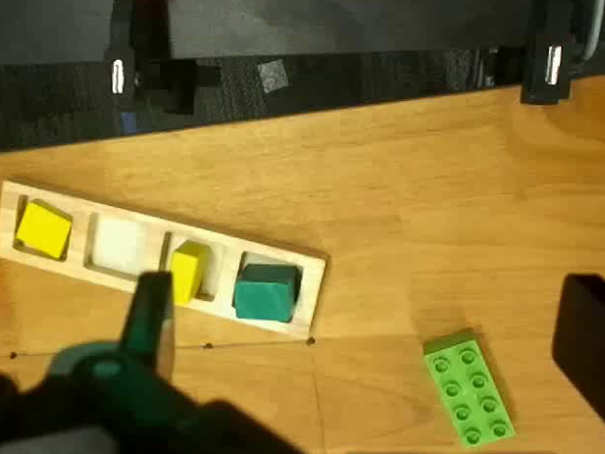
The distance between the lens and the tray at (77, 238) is 18.0 in.
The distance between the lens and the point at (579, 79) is 16.0 in.
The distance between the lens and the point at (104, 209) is 17.7 in.
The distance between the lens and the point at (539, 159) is 16.5 in.
